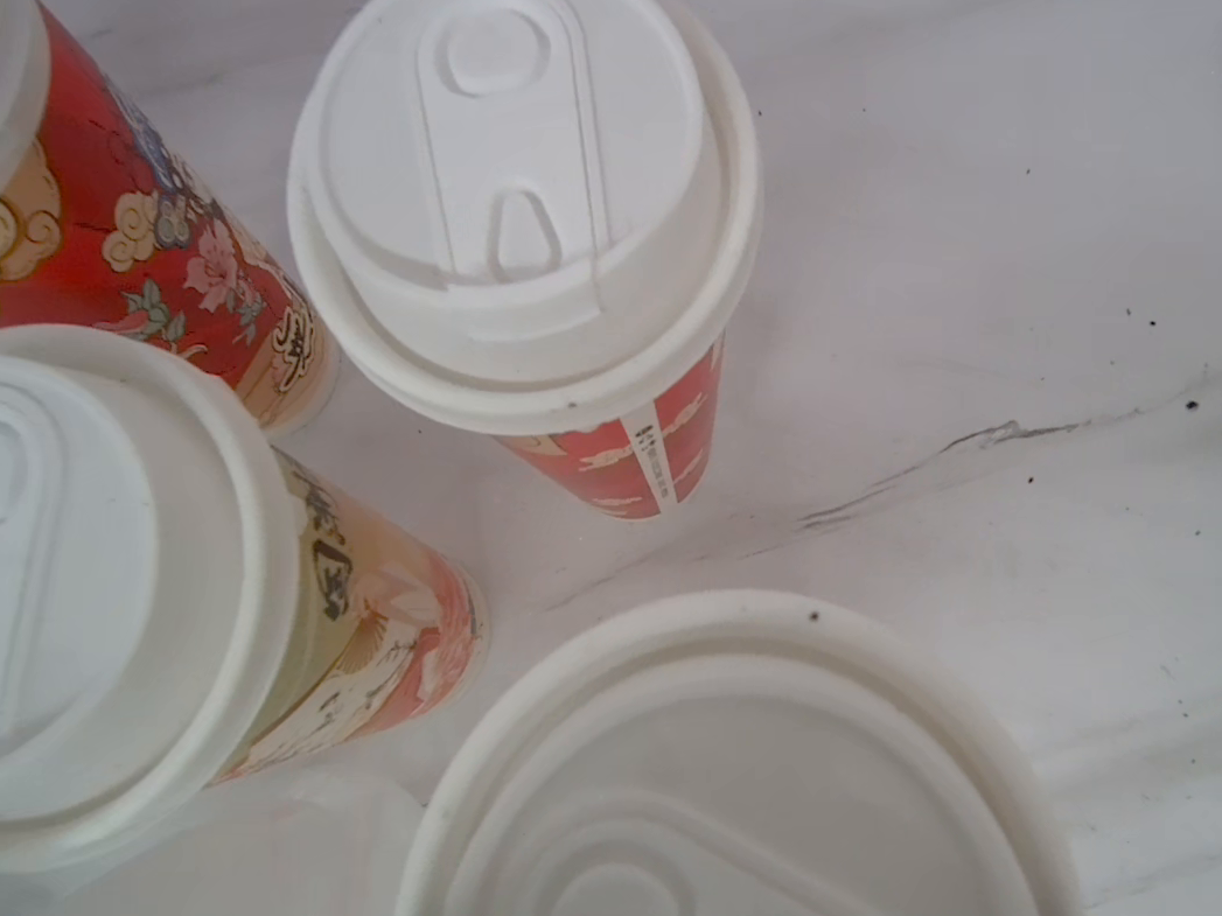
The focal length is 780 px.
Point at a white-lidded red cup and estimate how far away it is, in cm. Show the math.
Position in the image: (525, 176)
Endpoints: (317, 82), (733, 305)
Apparent size = √((733 - 317)² + (305 - 82)²) = 472 px
Physical size ≈ 8.2 cm
Depth = focal length · physical size / apparent size = 780 · 8.2 / 472 = 13.6 cm
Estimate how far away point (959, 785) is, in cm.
8.7
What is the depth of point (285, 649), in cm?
13.9
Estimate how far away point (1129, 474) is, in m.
0.306
